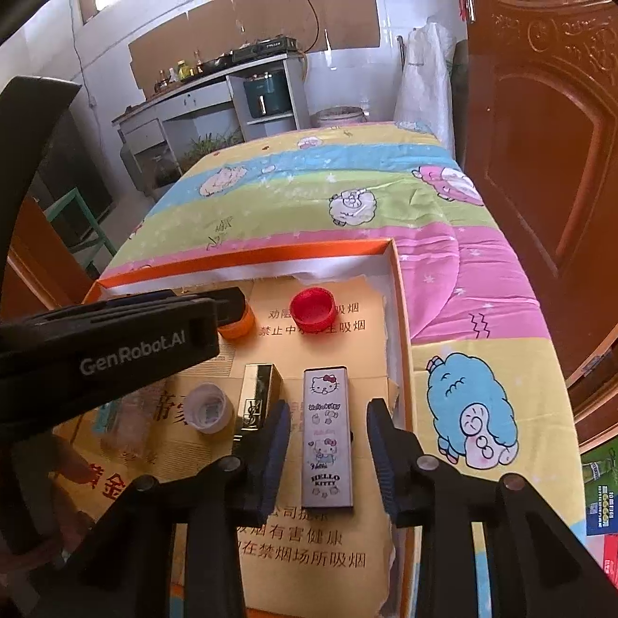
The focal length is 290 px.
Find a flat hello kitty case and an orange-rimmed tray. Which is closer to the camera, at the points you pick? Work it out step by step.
Flat hello kitty case: at (327, 435), depth: about 13.8 cm
Orange-rimmed tray: at (400, 304), depth: about 16.1 cm
Depths: 13.8 < 16.1
Answer: flat hello kitty case
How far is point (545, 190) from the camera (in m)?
0.460
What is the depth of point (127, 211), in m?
1.796
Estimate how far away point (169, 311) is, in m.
0.073
